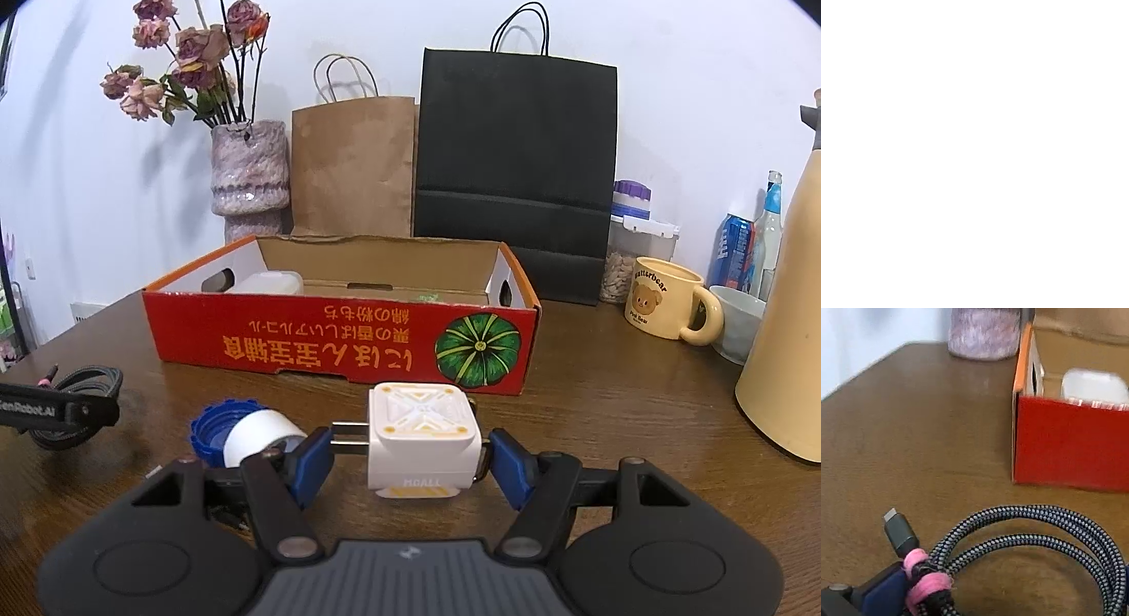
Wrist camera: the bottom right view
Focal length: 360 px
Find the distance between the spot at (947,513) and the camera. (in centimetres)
23.3 cm.
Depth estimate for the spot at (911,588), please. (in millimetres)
133 mm.
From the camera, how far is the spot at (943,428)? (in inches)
13.0 in.
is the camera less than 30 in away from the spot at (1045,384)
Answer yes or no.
Yes.
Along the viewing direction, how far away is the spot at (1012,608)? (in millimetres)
171 mm.
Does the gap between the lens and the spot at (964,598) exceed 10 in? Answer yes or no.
No.
